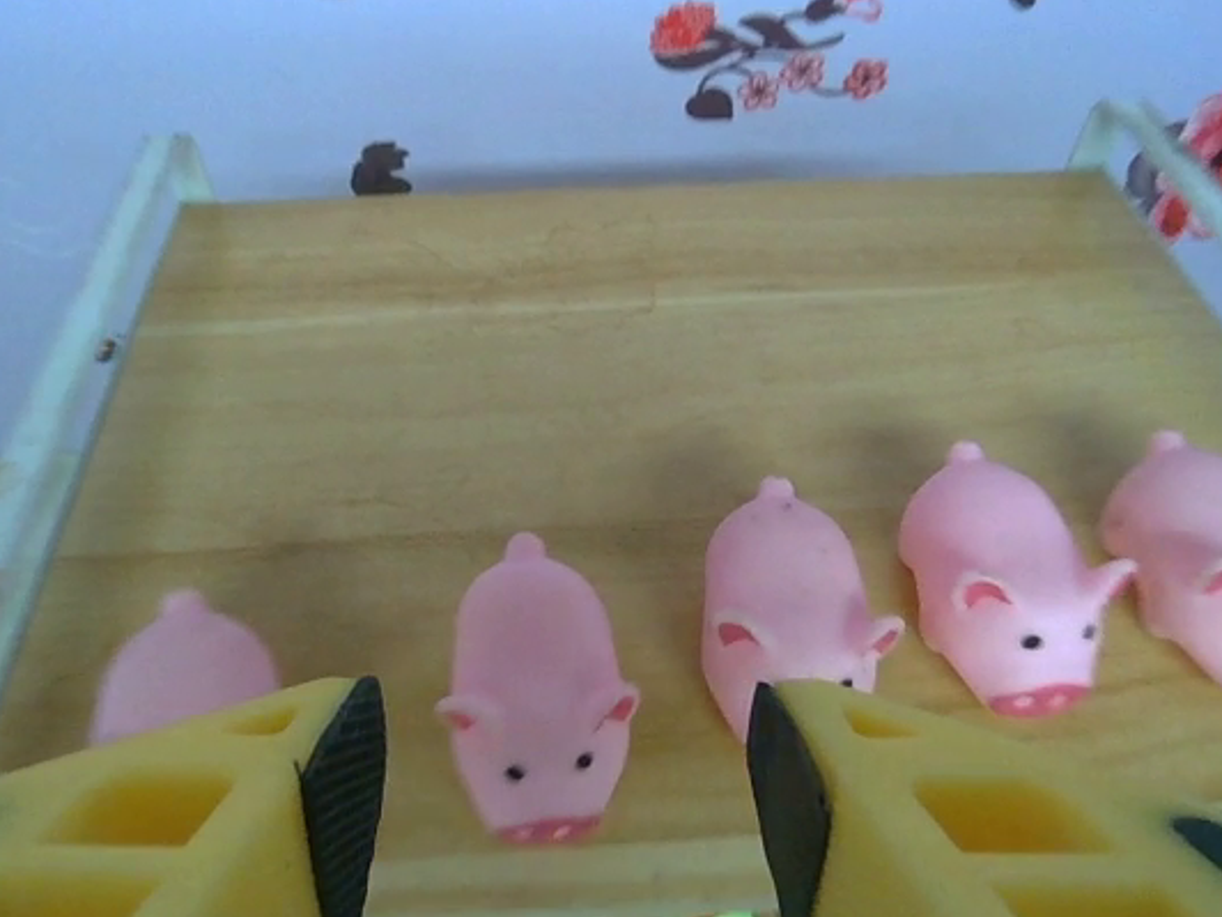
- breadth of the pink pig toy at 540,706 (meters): 0.031
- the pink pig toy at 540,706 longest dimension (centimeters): 4.6
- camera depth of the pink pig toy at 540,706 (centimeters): 14.5
